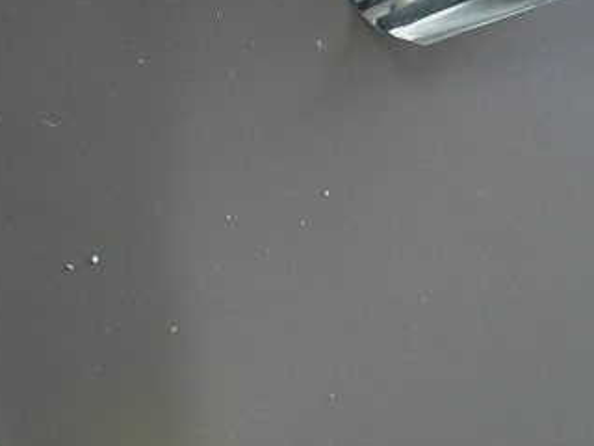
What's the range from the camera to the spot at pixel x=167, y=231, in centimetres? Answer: 36.5 centimeters
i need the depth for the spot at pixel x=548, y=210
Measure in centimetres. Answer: 36.7 centimeters
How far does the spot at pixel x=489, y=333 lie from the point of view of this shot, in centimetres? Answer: 37.5 centimeters
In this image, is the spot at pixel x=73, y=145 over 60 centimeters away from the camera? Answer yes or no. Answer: no
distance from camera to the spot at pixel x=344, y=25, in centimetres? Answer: 35.3 centimeters
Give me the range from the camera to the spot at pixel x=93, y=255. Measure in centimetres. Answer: 36.6 centimeters
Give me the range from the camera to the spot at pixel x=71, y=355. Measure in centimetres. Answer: 37.3 centimeters
